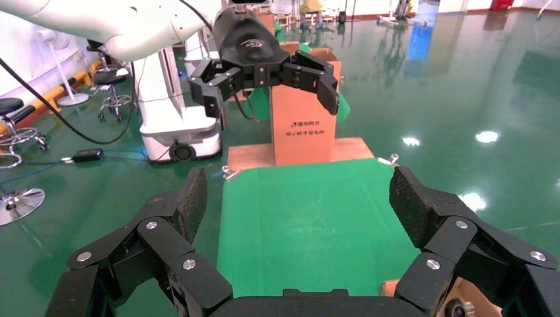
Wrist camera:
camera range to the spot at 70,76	3.5 m
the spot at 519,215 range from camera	1.5 m
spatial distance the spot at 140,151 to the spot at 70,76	2.2 m
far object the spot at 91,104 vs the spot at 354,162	the spot at 91,104
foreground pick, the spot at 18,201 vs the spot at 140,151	the spot at 18,201
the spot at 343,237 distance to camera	0.7 m
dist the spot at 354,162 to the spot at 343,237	0.3 m
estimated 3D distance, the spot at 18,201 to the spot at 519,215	2.9 m
